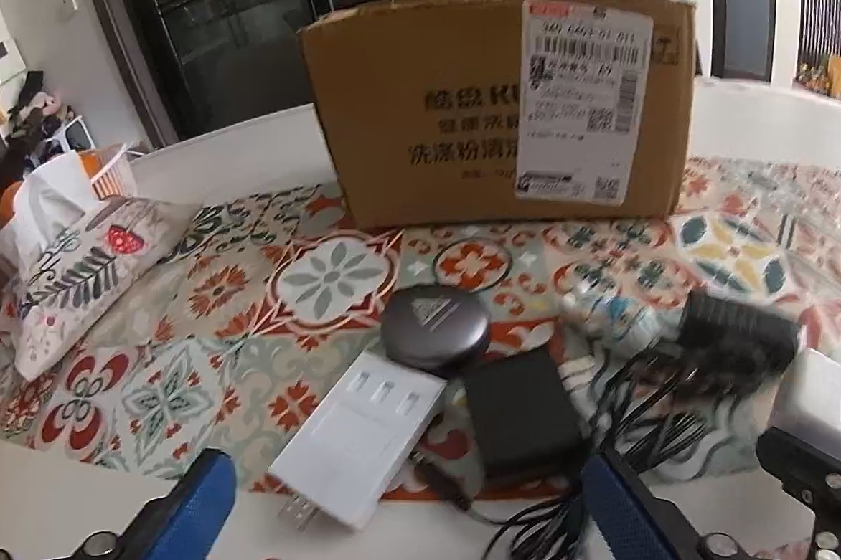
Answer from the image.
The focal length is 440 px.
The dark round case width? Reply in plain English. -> Maybe 55 millimetres.
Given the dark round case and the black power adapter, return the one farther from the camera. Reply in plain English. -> The dark round case is the farther one.
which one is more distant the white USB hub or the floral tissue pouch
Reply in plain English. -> The floral tissue pouch is further.
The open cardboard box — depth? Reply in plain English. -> Looks like 231 millimetres.
